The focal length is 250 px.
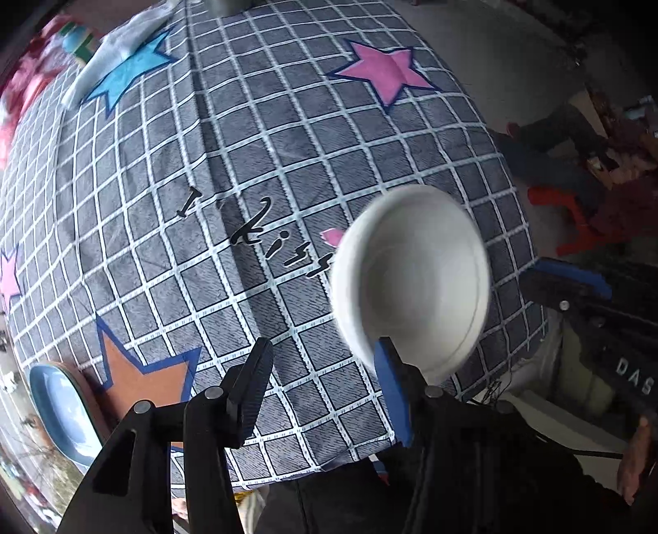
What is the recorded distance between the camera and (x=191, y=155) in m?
0.18

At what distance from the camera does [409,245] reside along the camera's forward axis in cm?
18.2

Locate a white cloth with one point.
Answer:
[119,49]

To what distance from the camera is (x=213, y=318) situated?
0.19 meters

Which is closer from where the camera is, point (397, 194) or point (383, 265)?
point (397, 194)

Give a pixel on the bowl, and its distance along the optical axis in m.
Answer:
(411, 279), 0.190 m

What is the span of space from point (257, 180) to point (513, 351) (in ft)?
1.00

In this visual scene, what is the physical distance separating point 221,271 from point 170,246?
53 millimetres

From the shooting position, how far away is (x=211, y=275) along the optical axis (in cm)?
18.8

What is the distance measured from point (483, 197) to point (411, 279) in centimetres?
12.1

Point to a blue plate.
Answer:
(57, 410)

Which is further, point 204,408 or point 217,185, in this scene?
point 217,185

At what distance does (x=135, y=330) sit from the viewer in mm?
181

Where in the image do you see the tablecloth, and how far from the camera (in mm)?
(246, 164), 187 mm

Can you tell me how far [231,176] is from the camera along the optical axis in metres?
0.19

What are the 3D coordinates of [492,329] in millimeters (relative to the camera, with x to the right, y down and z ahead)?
(168, 50, 208)

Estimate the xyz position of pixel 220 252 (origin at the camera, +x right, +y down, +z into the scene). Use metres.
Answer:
(-0.080, -0.021, 0.186)

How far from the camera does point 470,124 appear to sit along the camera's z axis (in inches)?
7.79

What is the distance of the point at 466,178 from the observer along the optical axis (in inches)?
7.97

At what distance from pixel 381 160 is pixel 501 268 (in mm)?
157

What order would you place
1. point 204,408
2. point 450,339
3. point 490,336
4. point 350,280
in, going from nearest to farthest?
point 204,408, point 350,280, point 450,339, point 490,336
